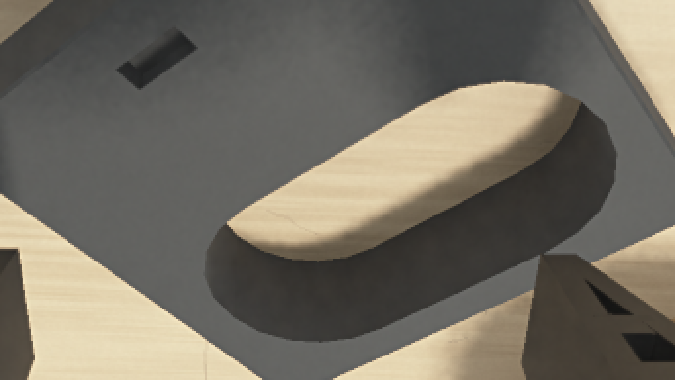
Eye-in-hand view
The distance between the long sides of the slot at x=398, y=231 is 3.7 centimeters.
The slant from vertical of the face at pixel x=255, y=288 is 0°.
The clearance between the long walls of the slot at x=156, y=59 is 0.4 centimeters.
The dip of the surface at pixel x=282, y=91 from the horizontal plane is 0°.
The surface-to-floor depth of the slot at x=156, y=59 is 0.4 centimeters.
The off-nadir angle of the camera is 43°.
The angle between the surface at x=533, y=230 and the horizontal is 90°.
